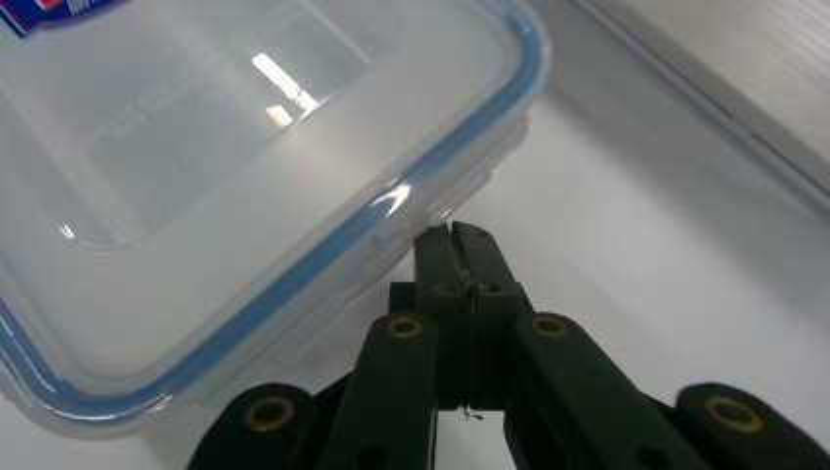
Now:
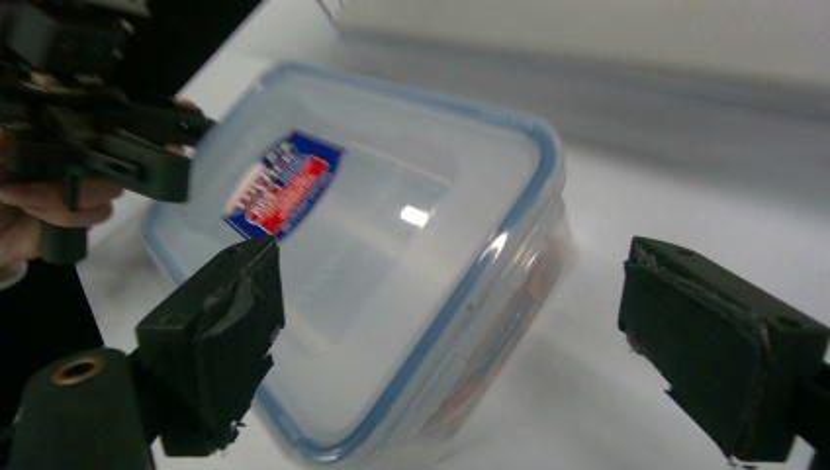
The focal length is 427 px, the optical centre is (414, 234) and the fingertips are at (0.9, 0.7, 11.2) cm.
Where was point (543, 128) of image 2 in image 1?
[532, 24]
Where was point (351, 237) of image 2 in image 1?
[198, 74]
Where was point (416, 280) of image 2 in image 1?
[297, 181]
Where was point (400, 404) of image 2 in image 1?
[237, 352]
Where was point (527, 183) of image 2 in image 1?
[493, 92]
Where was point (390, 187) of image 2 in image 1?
[274, 23]
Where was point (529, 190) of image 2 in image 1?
[495, 104]
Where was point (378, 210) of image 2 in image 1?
[251, 50]
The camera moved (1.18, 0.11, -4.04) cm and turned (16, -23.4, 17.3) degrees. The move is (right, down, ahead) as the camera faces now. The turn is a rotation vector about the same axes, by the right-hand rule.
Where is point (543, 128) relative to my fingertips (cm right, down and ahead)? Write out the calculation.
Same point in image 1: (532, 24)
Lens distortion: small
Corrected for the turn = (532, 24) rotated by (-16, 23.4, -17.3) degrees = (665, 80)
Shift in x = 665 - 543 = 122 px
Pixels from centre = 665 - 414 = 251 px
Depth = (focal length * move right - pixels from centre * move ahead) / shift = (427 * 1.18 - 251 * (-4.04)) / 122 = (503.86 - (-1014.04)) / 122 = 1517.9 / 122 = 12.4 cm
Right of the camera = (x - centre x) * depth / focal length = (543 - 414) * 12.4 / 427 = 3.7 cm
Down from the camera = (y - centre y) * depth / focal length = (128 - 234) * 12.4 / 427 = -3.1 cm
From the fingertips = (right, down, depth) - fingertips = (3.7, -3.1, 12.4) - (0.9, 0.7, 11.2) = (2.8, -3.8, 1.2) cm
Between the fingers? no
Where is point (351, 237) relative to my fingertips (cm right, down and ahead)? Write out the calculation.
Same point in image 1: (198, 74)
Lens distortion: small
Corrected for the turn = (198, 74) rotated by (-16, 23.4, -17.3) degrees = (377, 246)
Shift in x = 377 - 351 = 26 px
Pixels from centre = 377 - 414 = -37 px
Depth = (focal length * move right - pixels from centre * move ahead) / shift = (427 * 1.18 - (-37) * (-4.04)) / 26 = (503.86 - 149.48) / 26 = 354.38 / 26 = 13.6 cm
Right of the camera = (x - centre x) * depth / focal length = (351 - 414) * 13.6 / 427 = -2.0 cm
Down from the camera = (y - centre y) * depth / focal length = (237 - 234) * 13.6 / 427 = 0.1 cm
From the fingertips = (right, down, depth) - fingertips = (-2.0, 0.1, 13.6) - (0.9, 0.7, 11.2) = (-2.9, -0.6, 2.4) cm
Between the fingers? no
